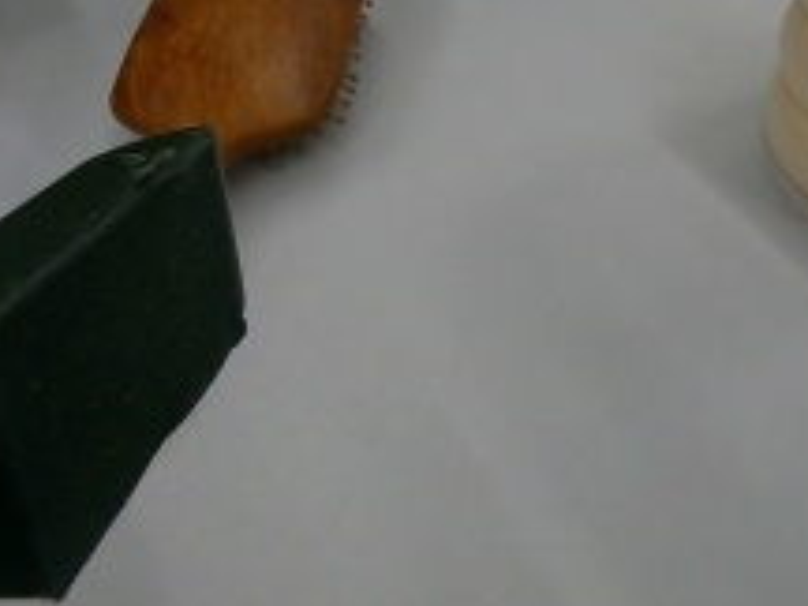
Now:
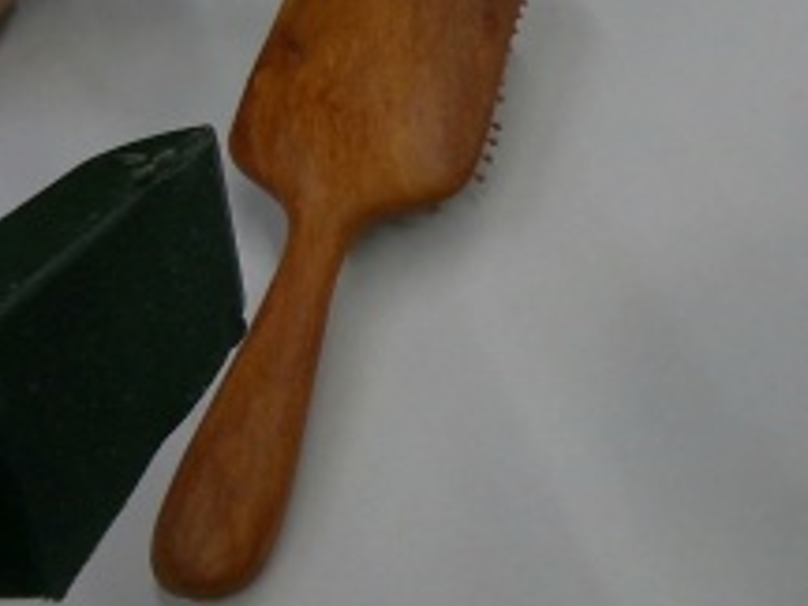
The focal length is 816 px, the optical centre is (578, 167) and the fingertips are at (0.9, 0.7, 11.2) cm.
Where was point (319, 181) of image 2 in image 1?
[190, 119]
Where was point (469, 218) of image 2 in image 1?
[332, 158]
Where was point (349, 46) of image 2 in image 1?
[216, 13]
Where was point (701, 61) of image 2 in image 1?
[539, 23]
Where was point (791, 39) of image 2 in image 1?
[617, 1]
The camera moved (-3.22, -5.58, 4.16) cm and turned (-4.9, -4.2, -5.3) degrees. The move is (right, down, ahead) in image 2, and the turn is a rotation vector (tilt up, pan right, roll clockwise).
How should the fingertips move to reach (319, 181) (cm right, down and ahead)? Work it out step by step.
Match in image 1: (190, 119)
Lens distortion: small
Without the rotation = (190, 119) rotated by (4.9, 4.2, 5.3) degrees = (266, 19)
Parallax in y = 19 − 181 = -162 px
Pixels from centre = 19 − 167 = -148 px
Depth = (focal length × move down − pixels from centre × move ahead) / parallax = (816 × (-5.58) − (-148) × 4.16) / (-162) = (-4553.28 − (-615.68)) / (-162) = -3937.6 / (-162) = 24.3 cm
Right of the camera = (x − centre x) × depth / focal length = (319 − 578) × 24.3 / 816 = -7.7 cm
Down from the camera = (y − centre y) × depth / focal length = (181 − 167) × 24.3 / 816 = 0.4 cm
From the fingertips = (right, down, depth) − fingertips = (-7.7, 0.4, 24.3) − (0.9, 0.7, 11.2) = (-8.6, -0.3, 13.1) cm
Would closing now pinch that exact spot? no
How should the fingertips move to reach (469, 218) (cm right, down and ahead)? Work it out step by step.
Match in image 1: (332, 158)
Lens distortion: small
Without the rotation = (332, 158) rotated by (4.9, 4.2, 5.3) degrees = (400, 69)
Parallax in y = 69 − 218 = -149 px
Pixels from centre = 69 − 167 = -98 px
Depth = (focal length × move down − pixels from centre × move ahead) / parallax = (816 × (-5.58) − (-98) × 4.16) / (-149) = (-4553.28 − (-407.68)) / (-149) = -4145.6 / (-149) = 27.8 cm
Right of the camera = (x − centre x) × depth / focal length = (469 − 578) × 27.8 / 816 = -3.7 cm
Down from the camera = (y − centre y) × depth / focal length = (218 − 167) × 27.8 / 816 = 1.7 cm
From the fingertips = (right, down, depth) − fingertips = (-3.7, 1.7, 27.8) − (0.9, 0.7, 11.2) = (-4.6, 1.0, 16.6) cm
Would closing now pinch that exact spot? no
